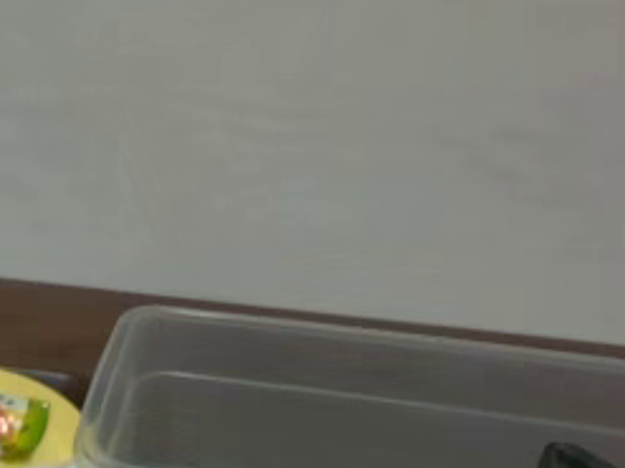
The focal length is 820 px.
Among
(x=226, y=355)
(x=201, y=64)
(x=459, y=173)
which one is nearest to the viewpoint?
(x=226, y=355)

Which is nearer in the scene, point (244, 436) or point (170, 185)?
point (244, 436)

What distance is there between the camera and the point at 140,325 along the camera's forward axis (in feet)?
1.23

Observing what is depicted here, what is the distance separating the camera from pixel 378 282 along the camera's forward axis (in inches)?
25.53

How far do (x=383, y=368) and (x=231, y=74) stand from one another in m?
0.27

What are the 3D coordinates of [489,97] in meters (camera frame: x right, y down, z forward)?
(0.117, -0.095, 0.609)

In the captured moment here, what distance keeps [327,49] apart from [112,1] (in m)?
0.16

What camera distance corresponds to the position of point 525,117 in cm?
61.6

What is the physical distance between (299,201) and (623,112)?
0.22m

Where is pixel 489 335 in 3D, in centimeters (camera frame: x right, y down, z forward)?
(12.6, 7.5, 66.3)

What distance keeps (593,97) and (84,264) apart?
382mm

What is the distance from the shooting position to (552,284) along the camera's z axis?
65.7 centimetres

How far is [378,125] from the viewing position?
61.0cm

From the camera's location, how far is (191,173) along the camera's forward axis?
24.13 inches

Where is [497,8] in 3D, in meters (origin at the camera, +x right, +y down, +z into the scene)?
(0.119, -0.151, 0.590)

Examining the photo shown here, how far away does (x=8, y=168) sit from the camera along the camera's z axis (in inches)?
23.66

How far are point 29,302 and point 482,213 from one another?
33.9cm

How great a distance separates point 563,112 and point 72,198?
0.35 meters

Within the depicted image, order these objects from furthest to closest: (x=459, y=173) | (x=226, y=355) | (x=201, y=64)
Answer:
(x=459, y=173) → (x=201, y=64) → (x=226, y=355)

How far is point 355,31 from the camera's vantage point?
58.7cm

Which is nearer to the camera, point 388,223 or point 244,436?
point 244,436

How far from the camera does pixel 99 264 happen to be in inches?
24.86

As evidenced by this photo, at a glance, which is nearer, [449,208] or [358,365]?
[358,365]
